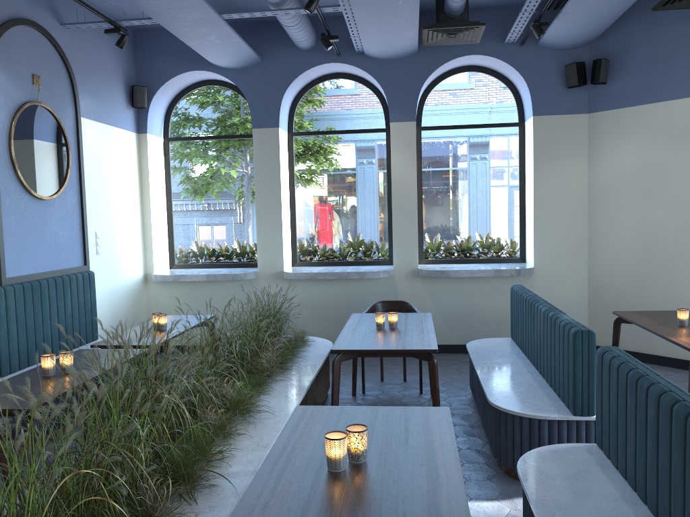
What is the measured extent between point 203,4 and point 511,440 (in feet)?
13.7

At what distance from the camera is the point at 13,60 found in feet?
16.2

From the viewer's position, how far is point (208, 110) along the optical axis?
7.57 meters

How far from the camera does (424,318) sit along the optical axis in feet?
16.4

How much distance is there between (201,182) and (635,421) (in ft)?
20.5

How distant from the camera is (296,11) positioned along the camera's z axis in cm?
540

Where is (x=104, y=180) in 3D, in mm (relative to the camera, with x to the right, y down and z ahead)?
(-2560, -837, 6368)

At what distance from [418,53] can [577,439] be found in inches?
187

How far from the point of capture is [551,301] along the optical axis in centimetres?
679

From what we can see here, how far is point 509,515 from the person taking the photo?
3199mm

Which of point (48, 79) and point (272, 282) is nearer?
point (48, 79)

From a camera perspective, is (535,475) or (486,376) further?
(486,376)

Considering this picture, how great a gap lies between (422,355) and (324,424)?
1546mm

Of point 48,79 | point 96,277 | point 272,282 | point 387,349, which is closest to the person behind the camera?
point 387,349

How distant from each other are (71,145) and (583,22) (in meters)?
5.02

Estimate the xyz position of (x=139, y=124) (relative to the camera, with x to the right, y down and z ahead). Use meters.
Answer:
(-2.47, -1.61, 7.17)

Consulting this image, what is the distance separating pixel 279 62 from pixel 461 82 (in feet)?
7.14

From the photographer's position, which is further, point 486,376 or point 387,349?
point 486,376

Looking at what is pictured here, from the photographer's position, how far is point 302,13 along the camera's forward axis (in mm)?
5451

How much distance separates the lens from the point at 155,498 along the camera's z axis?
2219mm

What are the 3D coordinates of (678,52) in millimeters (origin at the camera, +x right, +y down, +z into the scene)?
(3254, -2010, 5835)

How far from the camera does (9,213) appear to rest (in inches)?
191

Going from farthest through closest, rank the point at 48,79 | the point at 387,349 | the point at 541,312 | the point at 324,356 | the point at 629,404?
1. the point at 48,79
2. the point at 324,356
3. the point at 541,312
4. the point at 387,349
5. the point at 629,404
